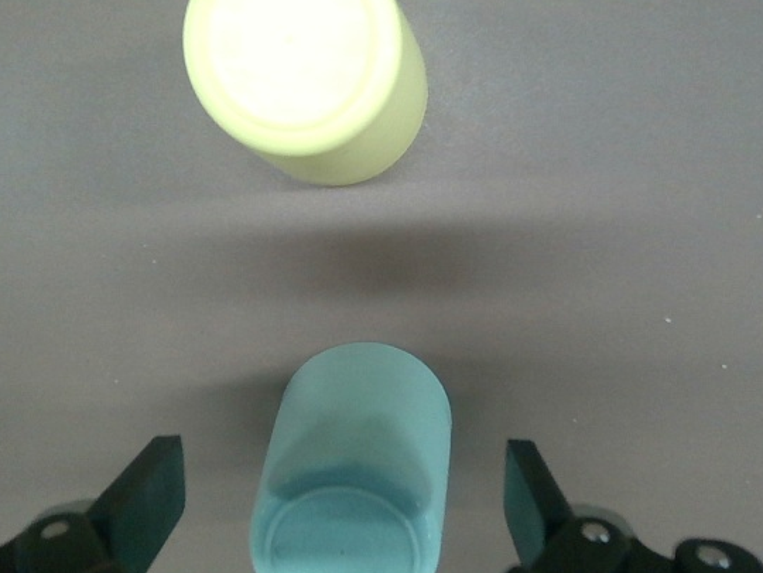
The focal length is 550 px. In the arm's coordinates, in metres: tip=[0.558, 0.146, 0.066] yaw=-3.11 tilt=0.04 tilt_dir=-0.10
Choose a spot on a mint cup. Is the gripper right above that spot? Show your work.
Mint cup: pixel (349, 510)
Where the gripper would land: (350, 453)
Gap right in the picture ~ 0.001 m
Gap up in the picture ~ -0.009 m
Picture right, in the arm's axes = (cos(yaw), sin(yaw)) = (cos(-3.11), sin(-3.11)) = (-1.000, -0.032)
Picture up, in the arm's axes = (-sin(yaw), cos(yaw)) = (0.032, -1.000)
Move = gap right * picture right + gap up * picture up = 0.001 * (-1.000, -0.032) + (-0.009) * (0.032, -1.000) = (-0.001, 0.009) m
Target = tip + move = (0.558, 0.146) + (-0.001, 0.009) = (0.557, 0.155) m
Distance to move = sqrt((-0.001)**2 + 0.009**2) = 0.009 m
Lined up (within 0.02 m)? 0.009 < 0.02, so yes
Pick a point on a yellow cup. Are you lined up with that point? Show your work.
Yellow cup: pixel (305, 61)
Where the gripper would land: (350, 453)
Gap right in the picture ~ -0.007 m
Gap up in the picture ~ 0.111 m
Picture right, in the arm's axes = (cos(yaw), sin(yaw)) = (cos(-3.11), sin(-3.11)) = (-1.000, -0.032)
Picture up, in the arm's axes = (-sin(yaw), cos(yaw)) = (0.032, -1.000)
Move = gap right * picture right + gap up * picture up = -0.007 * (-1.000, -0.032) + 0.111 * (0.032, -1.000) = (0.011, -0.111) m
Target = tip + move = (0.558, 0.146) + (0.011, -0.111) = (0.569, 0.035) m
Distance to move = sqrt(0.011**2 + (-0.111)**2) = 0.112 m
Lined up (within 0.02 m)? 0.112 >= 0.02, so no
